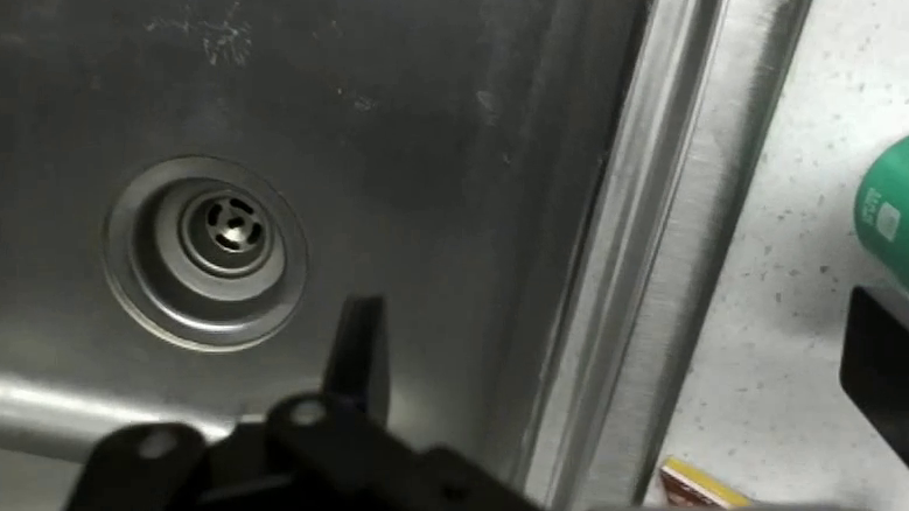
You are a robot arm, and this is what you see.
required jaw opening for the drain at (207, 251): 0.12 metres.
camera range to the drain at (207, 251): 0.51 metres.
